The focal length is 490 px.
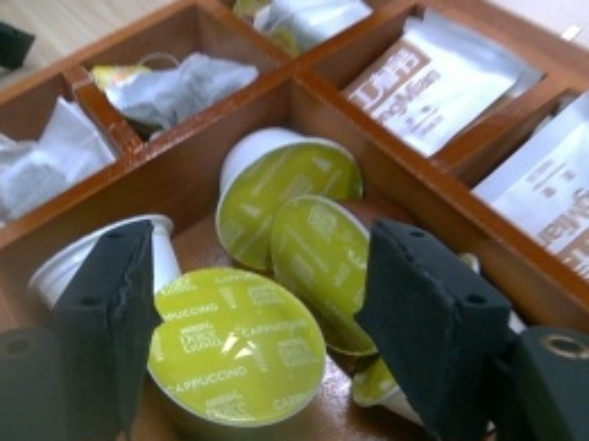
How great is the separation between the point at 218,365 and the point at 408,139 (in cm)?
10.5

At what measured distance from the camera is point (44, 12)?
0.969ft

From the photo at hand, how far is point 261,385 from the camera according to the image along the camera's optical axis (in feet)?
0.431

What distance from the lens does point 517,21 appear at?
0.197m

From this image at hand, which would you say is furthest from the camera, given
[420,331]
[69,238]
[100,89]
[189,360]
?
[100,89]

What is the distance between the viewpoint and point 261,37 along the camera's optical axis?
0.193 metres

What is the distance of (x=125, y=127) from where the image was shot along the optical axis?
0.546 feet

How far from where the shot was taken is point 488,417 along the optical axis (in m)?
0.077

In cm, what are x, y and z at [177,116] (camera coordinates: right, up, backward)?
(-4.3, 3.8, -17.7)

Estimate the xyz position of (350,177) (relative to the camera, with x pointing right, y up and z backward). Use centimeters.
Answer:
(1.8, 1.5, -17.5)

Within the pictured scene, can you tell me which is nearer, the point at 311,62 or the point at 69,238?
the point at 69,238

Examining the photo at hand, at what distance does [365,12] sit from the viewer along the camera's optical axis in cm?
20.9

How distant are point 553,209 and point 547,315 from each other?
1.41 inches

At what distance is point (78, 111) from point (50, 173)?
0.082ft

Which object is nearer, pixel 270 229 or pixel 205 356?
pixel 205 356

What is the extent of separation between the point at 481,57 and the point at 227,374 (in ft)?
0.472

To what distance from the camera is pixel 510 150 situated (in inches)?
6.86

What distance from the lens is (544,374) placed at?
0.215 feet

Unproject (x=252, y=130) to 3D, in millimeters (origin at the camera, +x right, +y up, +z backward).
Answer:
(-16, 34, -184)

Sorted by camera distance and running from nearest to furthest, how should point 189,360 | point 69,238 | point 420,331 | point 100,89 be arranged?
1. point 420,331
2. point 189,360
3. point 69,238
4. point 100,89

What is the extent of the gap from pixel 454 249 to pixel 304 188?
0.050 metres

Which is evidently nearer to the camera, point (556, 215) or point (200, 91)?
point (556, 215)

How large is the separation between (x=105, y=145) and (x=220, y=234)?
0.052 m
